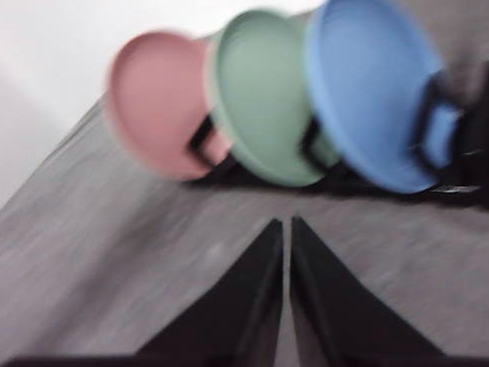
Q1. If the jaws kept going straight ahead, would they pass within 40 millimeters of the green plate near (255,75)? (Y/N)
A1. N

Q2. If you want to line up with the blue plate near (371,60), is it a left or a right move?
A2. The answer is right.

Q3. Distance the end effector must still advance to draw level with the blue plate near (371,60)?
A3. Around 33 centimeters to go.

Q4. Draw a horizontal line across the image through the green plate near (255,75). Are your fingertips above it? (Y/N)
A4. N.

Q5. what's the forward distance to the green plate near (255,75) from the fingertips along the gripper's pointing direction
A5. Something like 36 centimeters.

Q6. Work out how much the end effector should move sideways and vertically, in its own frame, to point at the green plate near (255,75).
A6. The gripper should go 3 centimeters left and 5 centimeters down.

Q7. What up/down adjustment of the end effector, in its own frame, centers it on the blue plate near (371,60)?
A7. In the tool frame, the vertical correction needed to align with the blue plate near (371,60) is 3 centimeters down.

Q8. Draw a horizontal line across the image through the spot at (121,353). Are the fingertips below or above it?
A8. In the image, the fingertips are above the spot at (121,353).

